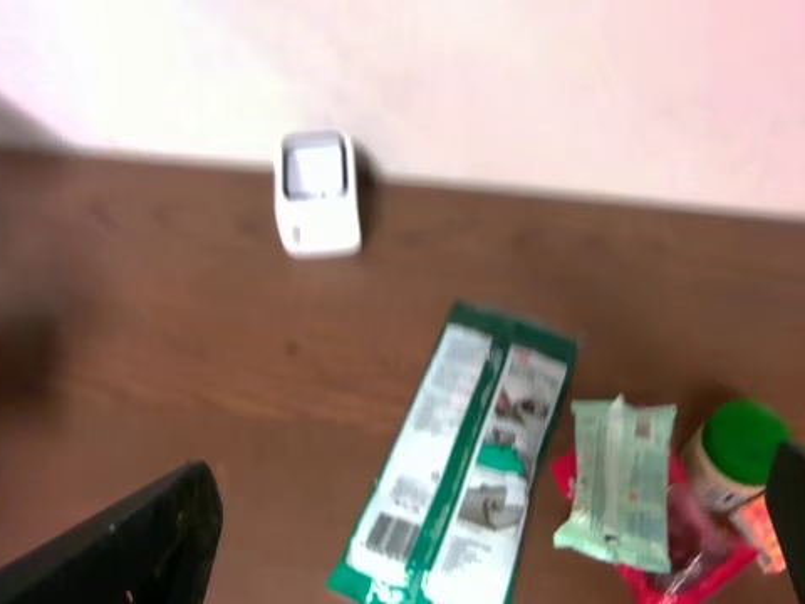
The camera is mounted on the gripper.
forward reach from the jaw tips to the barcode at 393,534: 24.9 centimetres
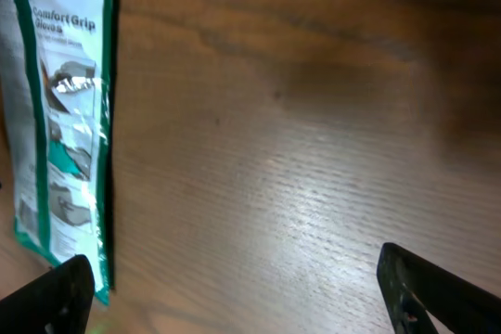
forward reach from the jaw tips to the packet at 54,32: 13.6 centimetres
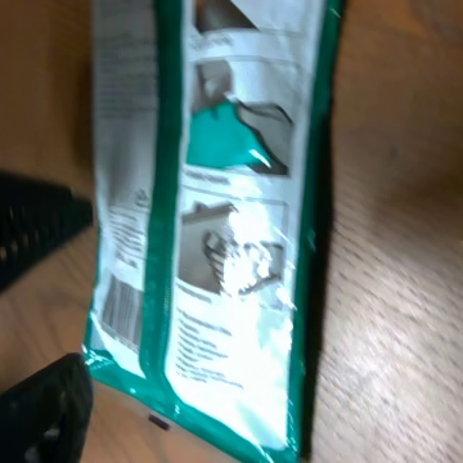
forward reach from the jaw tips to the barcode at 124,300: 9.3 centimetres
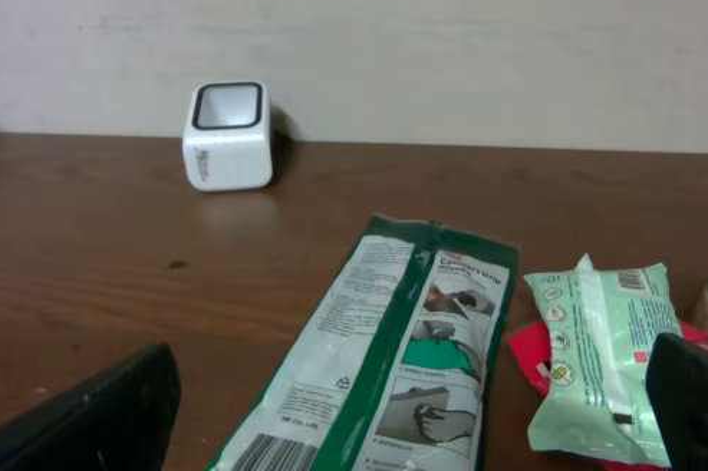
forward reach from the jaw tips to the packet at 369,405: 12.0 centimetres
